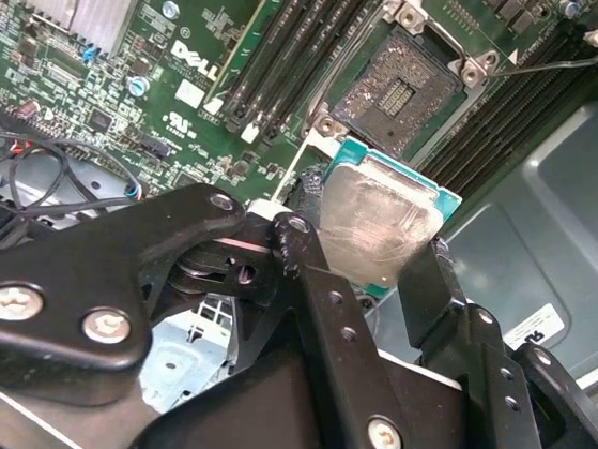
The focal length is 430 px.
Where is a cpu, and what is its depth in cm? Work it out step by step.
Pixel: (374, 214)
Opposite edges: (322, 191), (419, 247)
Size in the image = sqrt((419 - 322)**2 + (247 - 191)**2) = 112 px
Real size ~ 3.9 cm
Distance = focal length * real size / size in the image = 430 * 3.9 / 112 = 15.0 cm
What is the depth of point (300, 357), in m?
0.077
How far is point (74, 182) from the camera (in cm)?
26.4
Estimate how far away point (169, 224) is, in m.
0.088
